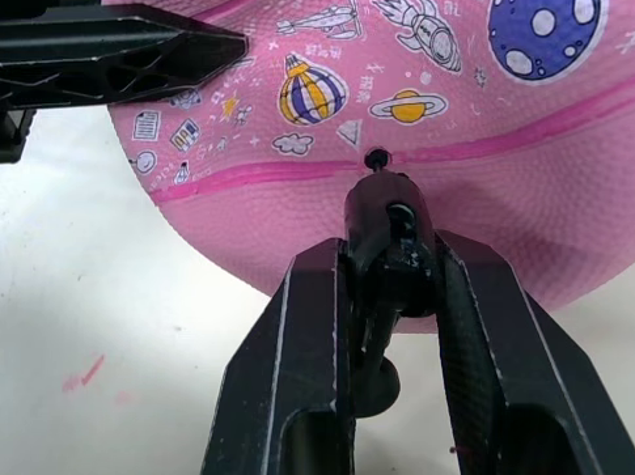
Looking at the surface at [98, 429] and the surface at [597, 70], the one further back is the surface at [98, 429].
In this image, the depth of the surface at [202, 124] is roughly 150 mm.
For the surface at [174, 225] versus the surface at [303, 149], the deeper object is the surface at [174, 225].
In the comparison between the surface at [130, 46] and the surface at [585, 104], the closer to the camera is the surface at [585, 104].
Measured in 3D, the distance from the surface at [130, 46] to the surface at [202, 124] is 29 mm.
